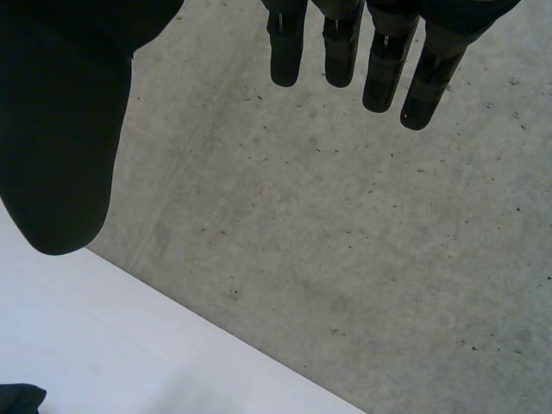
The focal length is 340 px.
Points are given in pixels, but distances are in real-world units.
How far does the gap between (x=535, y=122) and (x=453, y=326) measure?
38.6 cm

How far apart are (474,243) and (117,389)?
0.615m

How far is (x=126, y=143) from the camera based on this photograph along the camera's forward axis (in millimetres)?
668

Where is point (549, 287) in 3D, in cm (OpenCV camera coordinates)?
(48.6, 14.7, 59.1)

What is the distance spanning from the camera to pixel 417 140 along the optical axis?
0.605 m

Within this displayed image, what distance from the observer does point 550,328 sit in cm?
59.5

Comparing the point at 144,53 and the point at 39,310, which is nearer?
the point at 39,310

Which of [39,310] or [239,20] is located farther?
[239,20]

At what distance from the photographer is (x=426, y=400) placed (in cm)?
63.0

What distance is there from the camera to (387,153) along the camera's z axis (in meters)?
0.612

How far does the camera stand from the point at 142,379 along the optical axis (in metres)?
0.483

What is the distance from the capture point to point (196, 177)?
656 mm

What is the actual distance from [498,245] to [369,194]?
9.59 inches

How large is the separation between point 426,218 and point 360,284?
168 millimetres

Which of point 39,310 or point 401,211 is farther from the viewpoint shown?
point 401,211

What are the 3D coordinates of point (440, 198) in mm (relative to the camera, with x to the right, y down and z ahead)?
(299, -10, 606)

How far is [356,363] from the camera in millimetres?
641

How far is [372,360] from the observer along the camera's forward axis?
25.07 inches

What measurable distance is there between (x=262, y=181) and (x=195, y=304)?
0.910 feet

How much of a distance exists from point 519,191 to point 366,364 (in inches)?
16.34

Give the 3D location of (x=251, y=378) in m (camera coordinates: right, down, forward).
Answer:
(-0.037, 0.300, 0.582)
